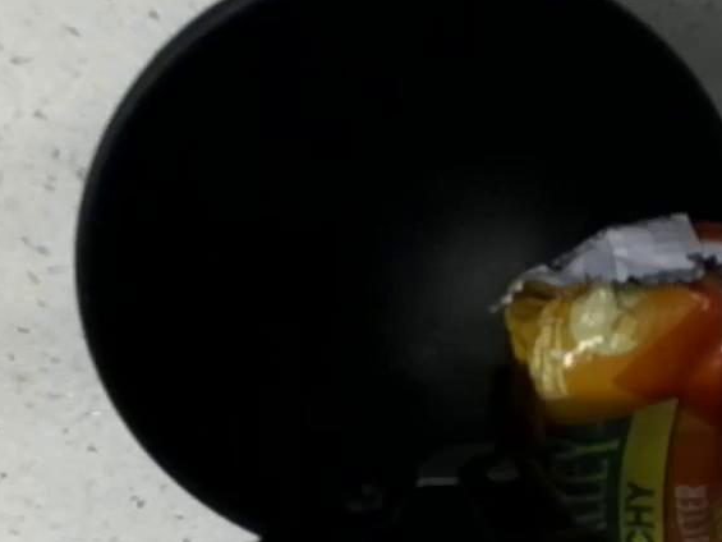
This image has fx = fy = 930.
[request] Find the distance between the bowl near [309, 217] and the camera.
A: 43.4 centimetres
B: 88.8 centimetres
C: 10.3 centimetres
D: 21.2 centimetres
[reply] D
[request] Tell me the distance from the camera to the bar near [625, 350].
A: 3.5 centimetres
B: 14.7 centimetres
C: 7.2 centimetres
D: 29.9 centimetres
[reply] B
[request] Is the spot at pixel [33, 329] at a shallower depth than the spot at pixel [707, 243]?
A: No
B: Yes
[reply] A
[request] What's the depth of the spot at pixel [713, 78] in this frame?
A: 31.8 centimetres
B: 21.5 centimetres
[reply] B
